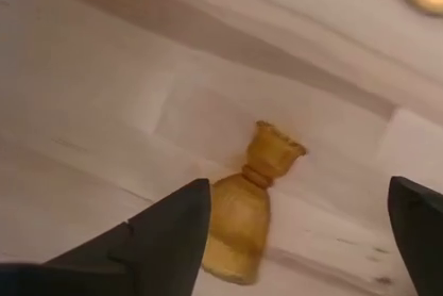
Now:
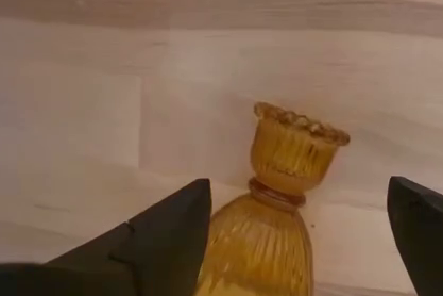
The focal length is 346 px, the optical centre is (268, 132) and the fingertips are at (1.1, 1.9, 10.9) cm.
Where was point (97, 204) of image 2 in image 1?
[112, 152]
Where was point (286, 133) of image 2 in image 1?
[274, 141]
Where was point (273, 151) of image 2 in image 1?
[263, 150]
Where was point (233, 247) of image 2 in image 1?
[222, 208]
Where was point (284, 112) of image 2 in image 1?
[276, 129]
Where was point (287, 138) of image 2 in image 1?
[274, 144]
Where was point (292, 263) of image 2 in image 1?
[258, 227]
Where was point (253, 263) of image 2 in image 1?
[234, 222]
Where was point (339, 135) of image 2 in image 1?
[301, 149]
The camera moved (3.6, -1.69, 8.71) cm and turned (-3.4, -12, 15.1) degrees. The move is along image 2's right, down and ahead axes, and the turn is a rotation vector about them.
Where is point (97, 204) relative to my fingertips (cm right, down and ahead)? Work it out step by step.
Match in image 1: (112, 152)
Lens distortion: small
Without the rotation = (112, 152) rotated by (3.4, 12, -15.1) degrees = (200, 159)
Parallax in x = 200 − 97 = 103 px
Pixels from centre = 200 − 268 = -68 px
Depth = (focal length × move right − pixels from centre × move ahead) / parallax = (346 × 3.6 − (-68) × 8.71) / 103 = (1245.6 − (-592.28)) / 103 = 1837.88 / 103 = 17.8 cm
Right of the camera ≈ -8.9 cm
Down from the camera ≈ 3.7 cm
Offset = (right, down, depth) − fingertips = (-8.9, 3.7, 17.8) − (1.1, 1.9, 10.9) = (-10.0, 1.8, 6.9) cm
Between the fingers? no
